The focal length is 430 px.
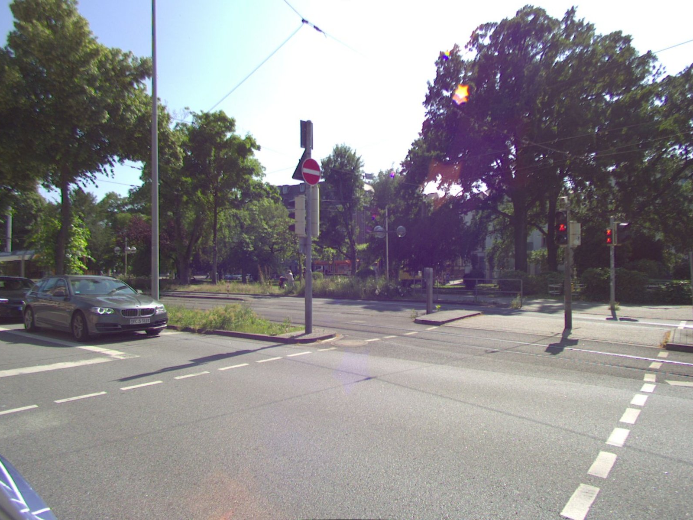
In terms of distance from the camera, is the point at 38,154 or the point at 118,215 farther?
the point at 118,215

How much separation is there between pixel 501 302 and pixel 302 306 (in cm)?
851

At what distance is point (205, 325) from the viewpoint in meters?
11.2

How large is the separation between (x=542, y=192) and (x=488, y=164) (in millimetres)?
4632

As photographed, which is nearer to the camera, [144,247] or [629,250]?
[629,250]

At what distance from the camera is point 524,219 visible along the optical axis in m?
34.4

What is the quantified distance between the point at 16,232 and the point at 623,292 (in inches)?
3072

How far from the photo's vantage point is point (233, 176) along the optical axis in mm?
31878

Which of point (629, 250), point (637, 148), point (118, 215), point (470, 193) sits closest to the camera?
point (637, 148)

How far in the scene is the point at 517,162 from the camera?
101 ft

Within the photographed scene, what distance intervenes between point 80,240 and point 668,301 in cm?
2522

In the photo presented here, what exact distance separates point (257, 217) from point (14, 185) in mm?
36872

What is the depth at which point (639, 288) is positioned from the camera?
17468mm

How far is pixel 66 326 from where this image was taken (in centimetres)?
988

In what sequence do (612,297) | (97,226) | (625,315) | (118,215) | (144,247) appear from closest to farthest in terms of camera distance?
(625,315) < (612,297) < (144,247) < (97,226) < (118,215)

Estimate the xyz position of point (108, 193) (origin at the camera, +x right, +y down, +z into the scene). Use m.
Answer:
(-39.36, -10.60, 71.61)

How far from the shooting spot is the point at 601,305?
1634cm

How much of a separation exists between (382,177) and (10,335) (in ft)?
144

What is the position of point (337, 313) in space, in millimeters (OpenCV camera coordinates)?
(-315, 1874, 15436)

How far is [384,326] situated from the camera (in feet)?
38.3

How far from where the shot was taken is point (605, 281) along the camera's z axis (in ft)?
59.0

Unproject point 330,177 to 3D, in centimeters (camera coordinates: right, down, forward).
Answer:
(-207, -1030, 5544)

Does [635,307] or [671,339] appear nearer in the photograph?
[671,339]
